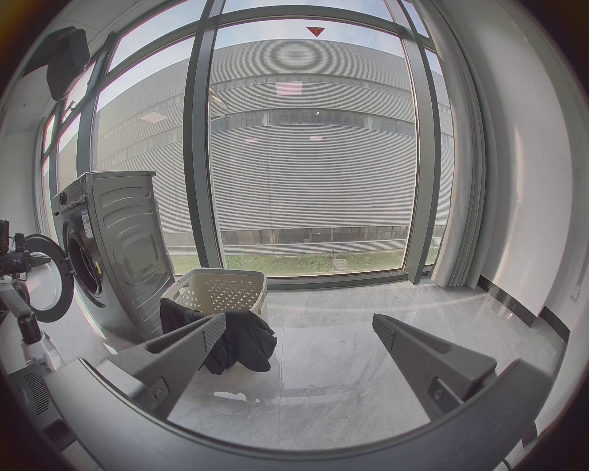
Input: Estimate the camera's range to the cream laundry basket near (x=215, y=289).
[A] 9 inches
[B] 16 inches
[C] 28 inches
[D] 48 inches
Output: C
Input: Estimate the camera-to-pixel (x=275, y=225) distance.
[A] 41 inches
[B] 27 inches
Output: A
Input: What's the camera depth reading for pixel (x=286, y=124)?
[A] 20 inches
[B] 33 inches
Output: B
